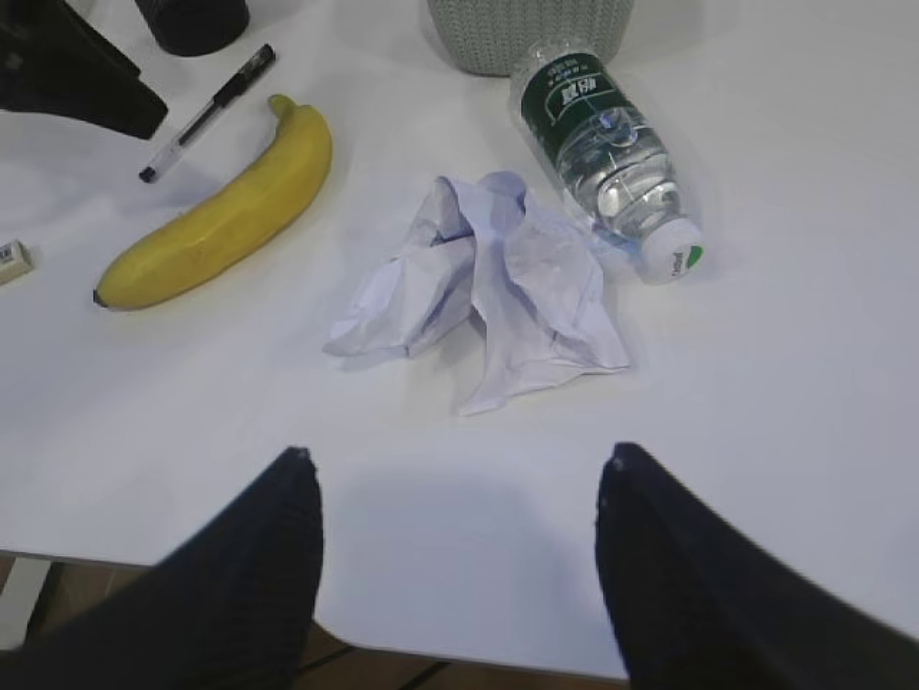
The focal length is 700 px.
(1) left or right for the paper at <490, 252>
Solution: Right.
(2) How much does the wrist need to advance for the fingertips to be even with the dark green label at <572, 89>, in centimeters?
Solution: 33.6 cm.
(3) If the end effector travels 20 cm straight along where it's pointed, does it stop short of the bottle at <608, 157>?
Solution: Yes.
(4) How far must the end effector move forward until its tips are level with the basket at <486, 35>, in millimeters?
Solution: 411 mm.
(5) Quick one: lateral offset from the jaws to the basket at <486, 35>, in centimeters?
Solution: 2.9 cm to the right.
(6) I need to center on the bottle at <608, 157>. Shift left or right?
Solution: Right.
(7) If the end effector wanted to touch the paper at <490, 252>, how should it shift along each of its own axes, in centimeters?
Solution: 2.2 cm to the right, 4.2 cm down, 23.3 cm forward.
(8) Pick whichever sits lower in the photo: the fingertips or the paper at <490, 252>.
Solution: The fingertips.
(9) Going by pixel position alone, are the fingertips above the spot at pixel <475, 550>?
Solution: Yes.
